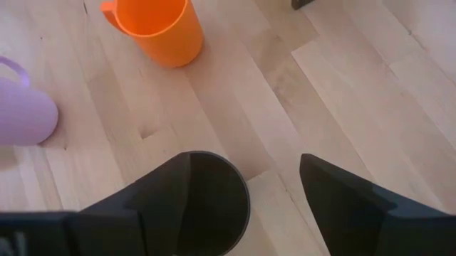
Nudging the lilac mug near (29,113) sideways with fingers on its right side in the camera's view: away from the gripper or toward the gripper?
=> away from the gripper
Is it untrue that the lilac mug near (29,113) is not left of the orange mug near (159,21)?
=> yes
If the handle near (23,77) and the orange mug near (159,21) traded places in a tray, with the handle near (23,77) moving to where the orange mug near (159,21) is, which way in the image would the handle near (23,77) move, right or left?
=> right
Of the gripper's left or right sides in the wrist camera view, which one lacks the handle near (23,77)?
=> right
